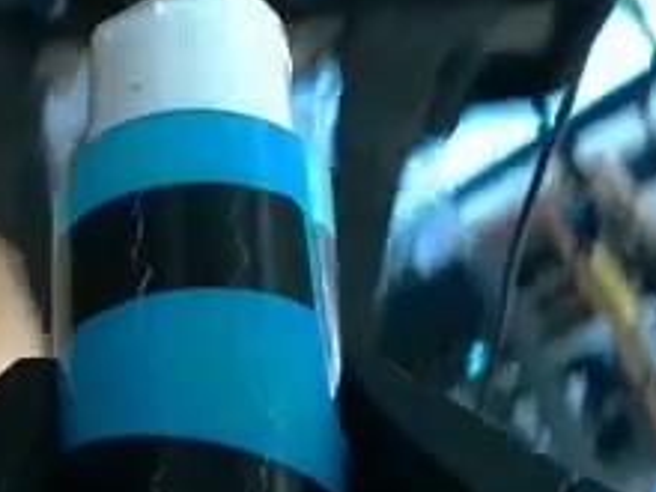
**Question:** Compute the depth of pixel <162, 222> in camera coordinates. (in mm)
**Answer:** 97

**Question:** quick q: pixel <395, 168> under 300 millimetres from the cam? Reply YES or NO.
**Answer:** YES

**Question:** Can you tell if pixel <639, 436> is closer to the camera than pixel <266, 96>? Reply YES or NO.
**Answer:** NO

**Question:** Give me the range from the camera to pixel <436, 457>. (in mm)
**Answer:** 82

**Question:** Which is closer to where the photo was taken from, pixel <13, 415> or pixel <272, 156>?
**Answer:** pixel <13, 415>

